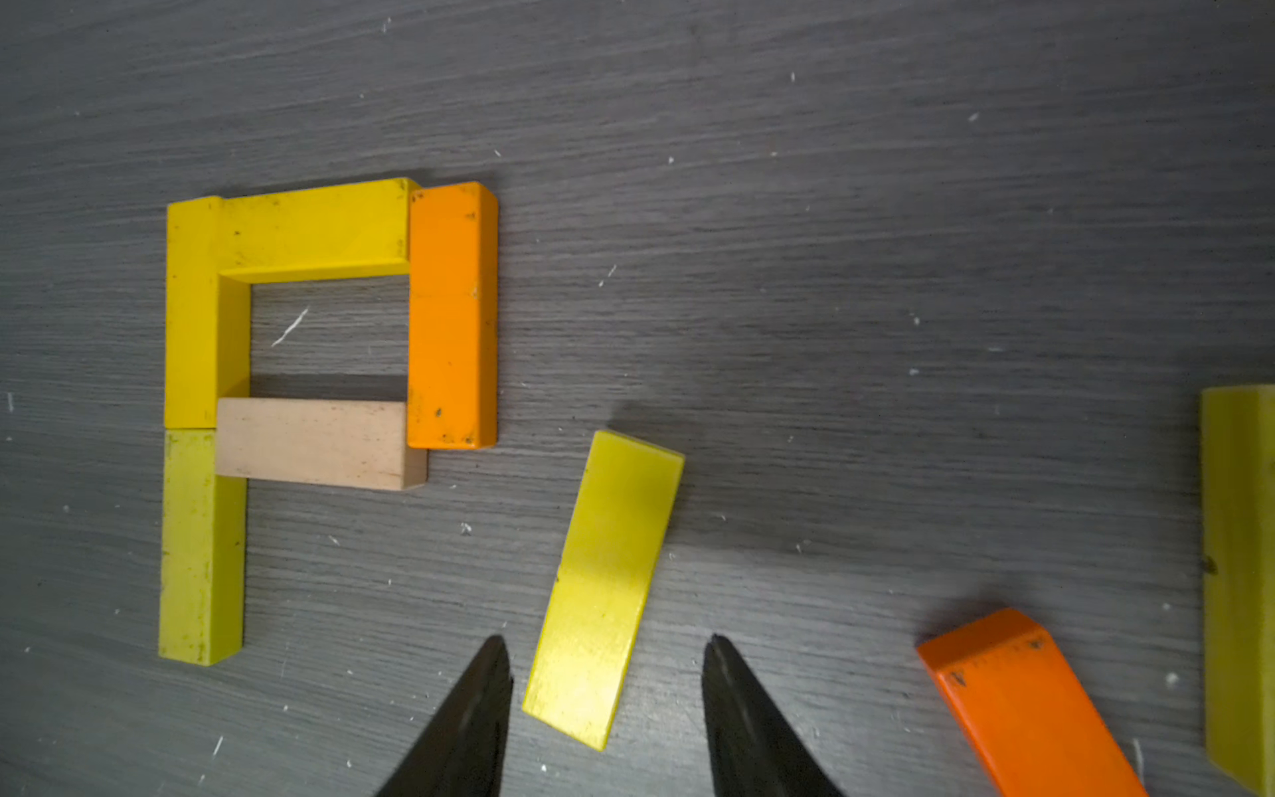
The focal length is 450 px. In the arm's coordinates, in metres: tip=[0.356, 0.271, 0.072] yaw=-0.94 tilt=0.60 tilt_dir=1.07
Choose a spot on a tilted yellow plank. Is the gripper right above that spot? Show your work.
Tilted yellow plank: at (607, 586)
Going straight down, the gripper lands at: (666, 577)
Offset right in the image: about -0.016 m
Offset up in the image: about 0.000 m
Image right, in the arm's axes = (cos(yaw), sin(yaw)) = (cos(-0.94), sin(-0.94)) = (0.590, -0.808)
Image up, in the arm's axes = (-sin(yaw), cos(yaw)) = (0.808, 0.590)
Move = offset right * image right + offset up * image up = -0.016 * (0.590, -0.808) + 0.000 * (0.808, 0.590) = (-0.009, 0.013) m
New position = tip + move = (0.356, 0.271) + (-0.009, 0.013) = (0.347, 0.284) m
Length of the move = sqrt((-0.009)^2 + 0.013^2) = 0.016 m
Lined up (within 0.02 m)? 0.016 < 0.02, so yes
